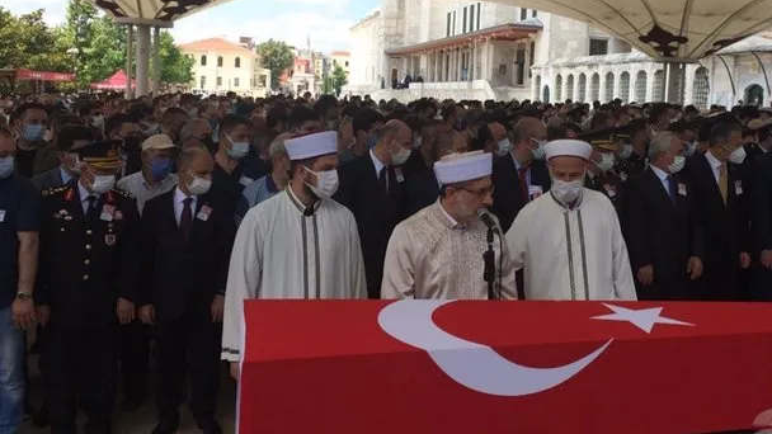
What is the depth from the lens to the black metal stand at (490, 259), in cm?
324.2
